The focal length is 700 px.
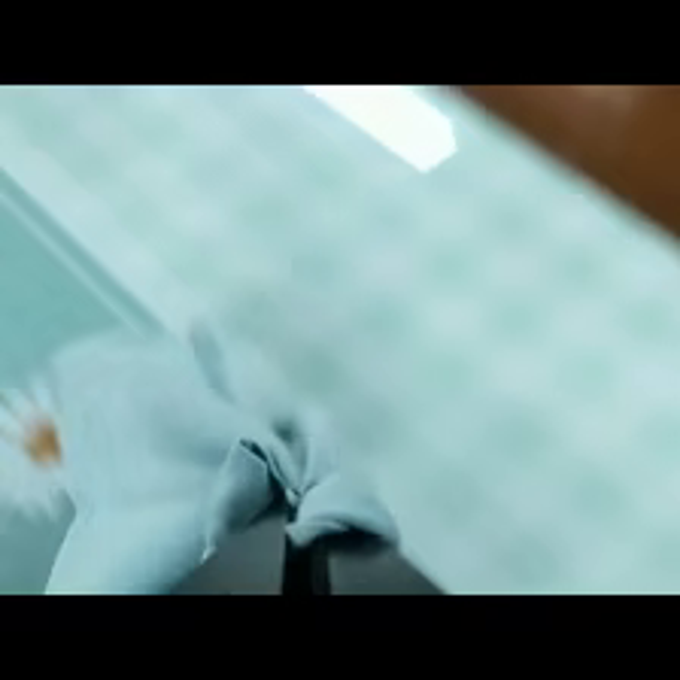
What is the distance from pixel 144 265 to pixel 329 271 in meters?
0.17

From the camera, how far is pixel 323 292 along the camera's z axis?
608mm

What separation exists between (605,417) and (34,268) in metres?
0.50

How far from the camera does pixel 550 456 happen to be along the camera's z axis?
541 millimetres

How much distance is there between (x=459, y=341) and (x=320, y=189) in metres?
0.20

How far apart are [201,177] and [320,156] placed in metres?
0.11

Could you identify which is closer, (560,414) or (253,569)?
(253,569)

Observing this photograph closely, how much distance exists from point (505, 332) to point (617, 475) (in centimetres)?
14.3

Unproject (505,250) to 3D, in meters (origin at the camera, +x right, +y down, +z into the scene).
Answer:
(0.184, -0.112, 0.610)

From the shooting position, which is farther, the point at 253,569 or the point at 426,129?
the point at 426,129

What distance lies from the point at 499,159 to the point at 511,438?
265mm

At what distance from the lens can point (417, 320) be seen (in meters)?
0.59

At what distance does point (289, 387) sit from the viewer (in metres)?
0.57

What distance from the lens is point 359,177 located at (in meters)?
0.64

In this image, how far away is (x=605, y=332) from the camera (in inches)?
22.95

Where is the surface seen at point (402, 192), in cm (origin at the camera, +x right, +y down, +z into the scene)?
(9.7, -16.8, 63.1)

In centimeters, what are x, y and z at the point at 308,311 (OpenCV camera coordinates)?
(1.1, -5.8, 60.1)

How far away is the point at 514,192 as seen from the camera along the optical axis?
0.63 m

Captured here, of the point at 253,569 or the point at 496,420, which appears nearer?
the point at 253,569

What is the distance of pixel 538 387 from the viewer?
1.855 feet

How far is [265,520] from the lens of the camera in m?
0.17
